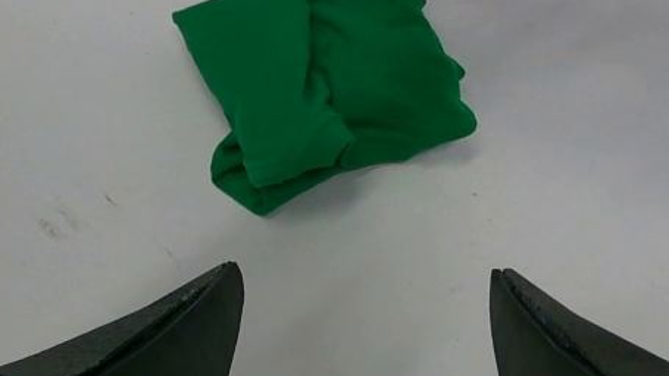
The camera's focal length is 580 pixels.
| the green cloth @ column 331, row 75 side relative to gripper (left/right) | Left |
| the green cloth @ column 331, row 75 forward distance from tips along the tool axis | 24.2 centimeters |
